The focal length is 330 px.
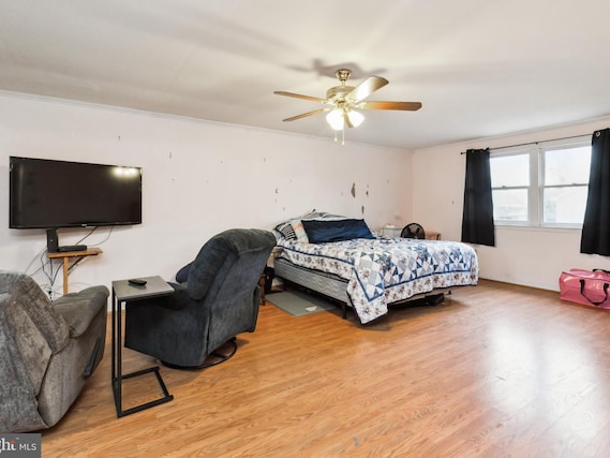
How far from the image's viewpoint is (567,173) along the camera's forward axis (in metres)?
4.39

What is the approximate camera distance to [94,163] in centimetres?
352

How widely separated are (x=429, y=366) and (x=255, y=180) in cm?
324

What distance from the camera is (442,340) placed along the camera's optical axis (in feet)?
9.34

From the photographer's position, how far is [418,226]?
17.1 ft

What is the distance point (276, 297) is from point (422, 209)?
3577 millimetres

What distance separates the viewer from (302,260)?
13.2 ft

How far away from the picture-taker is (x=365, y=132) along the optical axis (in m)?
4.88

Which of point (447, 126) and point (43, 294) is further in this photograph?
point (447, 126)

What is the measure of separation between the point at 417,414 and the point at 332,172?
4.06m

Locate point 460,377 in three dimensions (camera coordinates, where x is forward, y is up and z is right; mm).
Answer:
(2227, -1021, 1073)

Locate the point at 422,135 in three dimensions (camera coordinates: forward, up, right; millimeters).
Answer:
(5043, 1451, 1840)

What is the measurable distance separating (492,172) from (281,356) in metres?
4.57

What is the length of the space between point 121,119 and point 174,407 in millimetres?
3176

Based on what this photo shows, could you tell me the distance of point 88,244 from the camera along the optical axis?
3.58 meters

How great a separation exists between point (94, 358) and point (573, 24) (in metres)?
3.63

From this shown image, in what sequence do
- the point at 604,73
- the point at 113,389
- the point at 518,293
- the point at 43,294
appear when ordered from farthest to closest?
the point at 518,293 → the point at 604,73 → the point at 113,389 → the point at 43,294

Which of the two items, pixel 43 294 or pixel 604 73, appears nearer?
pixel 43 294

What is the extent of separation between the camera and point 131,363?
247 centimetres

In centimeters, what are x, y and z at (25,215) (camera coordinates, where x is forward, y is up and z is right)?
(307, 13, -260)

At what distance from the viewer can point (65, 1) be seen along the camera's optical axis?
185cm

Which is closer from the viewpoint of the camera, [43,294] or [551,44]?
[43,294]

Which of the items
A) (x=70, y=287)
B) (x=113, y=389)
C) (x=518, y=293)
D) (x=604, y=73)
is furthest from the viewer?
(x=518, y=293)
